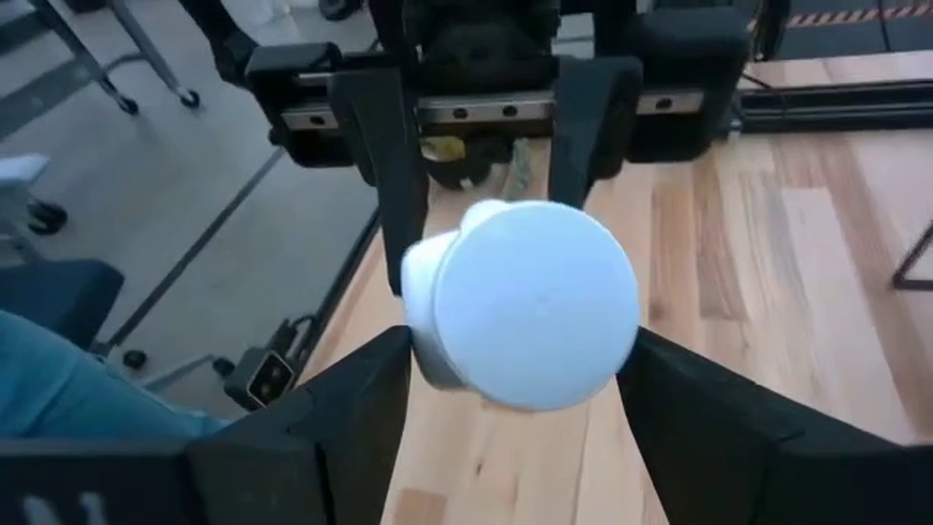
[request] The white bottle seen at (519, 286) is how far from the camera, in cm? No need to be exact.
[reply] 9 cm
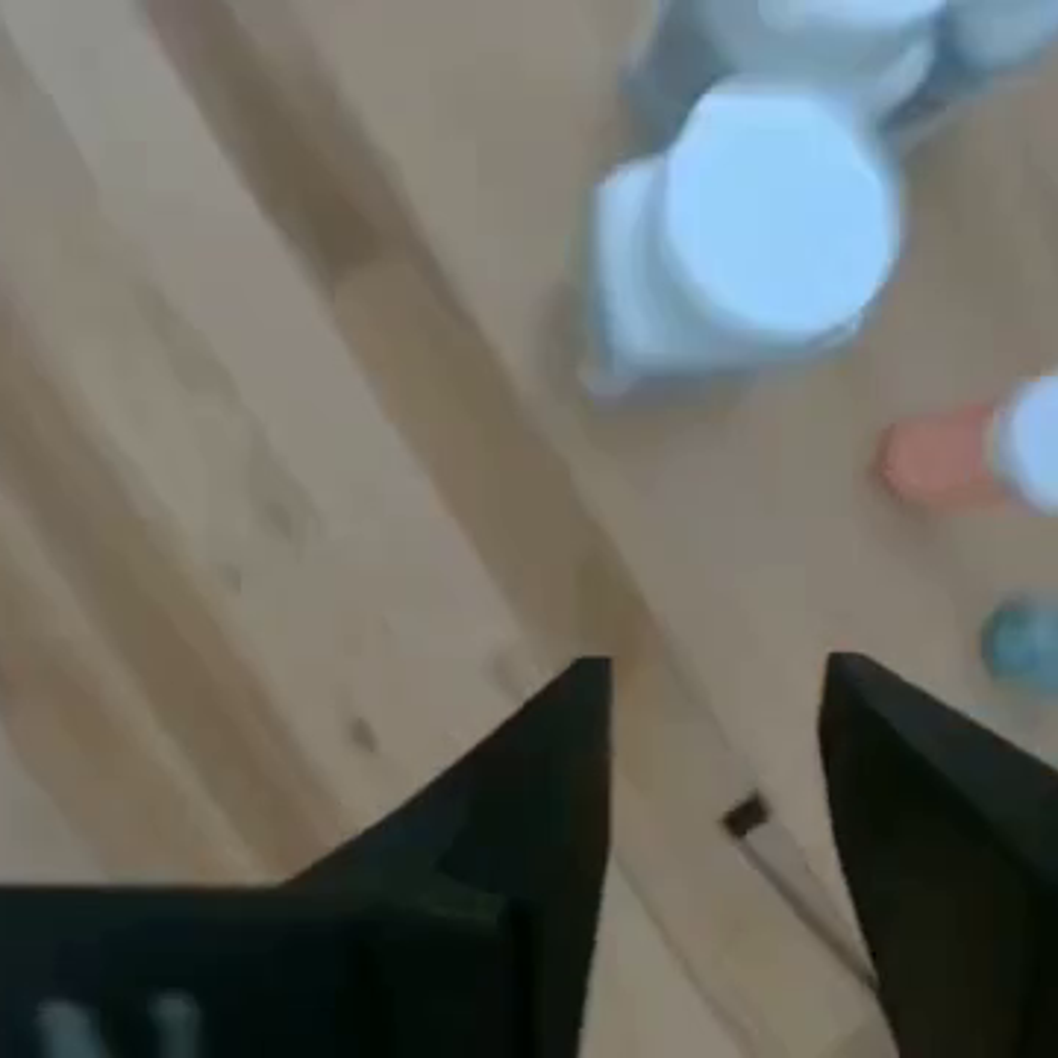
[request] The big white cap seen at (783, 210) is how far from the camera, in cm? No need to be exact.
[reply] 14 cm
